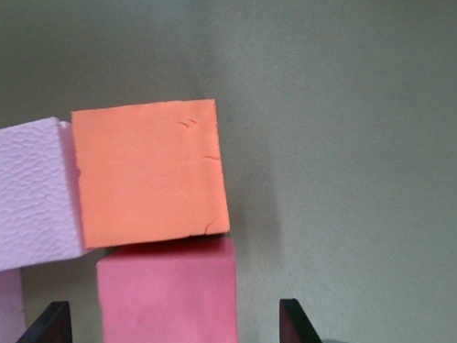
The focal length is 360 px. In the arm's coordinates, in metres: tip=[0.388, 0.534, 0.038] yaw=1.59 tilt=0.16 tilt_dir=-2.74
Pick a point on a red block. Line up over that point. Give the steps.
Red block: at (169, 320)
Spot straight below the gripper: (175, 304)
Gap right in the image ≈ 0.000 m
Gap up in the image ≈ 0.001 m
Image right, in the arm's axes = (cos(yaw), sin(yaw)) = (cos(1.59), sin(1.59)) = (-0.019, 1.000)
Image up, in the arm's axes = (-sin(yaw), cos(yaw)) = (-1.000, -0.019)
Move = gap right · image right + gap up · image up = 0.000 · (-0.019, 1.000) + 0.001 · (-1.000, -0.019) = (-0.001, 0.000) m
Goal = tip + move = (0.388, 0.534) + (-0.001, 0.000) = (0.387, 0.534) m
Length of the move = √((-0.001)² + 0.000²) = 0.001 m
Lined up to begin with (within 0.02 m)? 0.001 < 0.02, so yes
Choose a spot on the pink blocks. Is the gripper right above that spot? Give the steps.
Pink blocks: at (5, 201)
Spot straight below the gripper: (175, 304)
Gap right in the image ≈ -0.069 m
Gap up in the image ≈ 0.049 m
Image right, in the arm's axes = (cos(yaw), sin(yaw)) = (cos(1.59), sin(1.59)) = (-0.019, 1.000)
Image up, in the arm's axes = (-sin(yaw), cos(yaw)) = (-1.000, -0.019)
Move = gap right · image right + gap up · image up = -0.069 · (-0.019, 1.000) + 0.049 · (-1.000, -0.019) = (-0.048, -0.070) m
Goal = tip + move = (0.388, 0.534) + (-0.048, -0.070) = (0.340, 0.464) m
Length of the move = √((-0.048)² + (-0.070)²) = 0.085 m
Lined up (within 0.02 m)? 0.085 ≥ 0.02, so no
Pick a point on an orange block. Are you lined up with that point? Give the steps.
Orange block: at (149, 173)
Spot straight below the gripper: (175, 304)
Gap right in the image ≈ -0.009 m
Gap up in the image ≈ 0.060 m
Image right, in the arm's axes = (cos(yaw), sin(yaw)) = (cos(1.59), sin(1.59)) = (-0.019, 1.000)
Image up, in the arm's axes = (-sin(yaw), cos(yaw)) = (-1.000, -0.019)
Move = gap right · image right + gap up · image up = -0.009 · (-0.019, 1.000) + 0.060 · (-1.000, -0.019) = (-0.060, -0.010) m
Goal = tip + move = (0.388, 0.534) + (-0.060, -0.010) = (0.328, 0.524) m
Length of the move = √((-0.060)² + (-0.010)²) = 0.061 m
Lined up (within 0.02 m)? 0.061 ≥ 0.02, so no
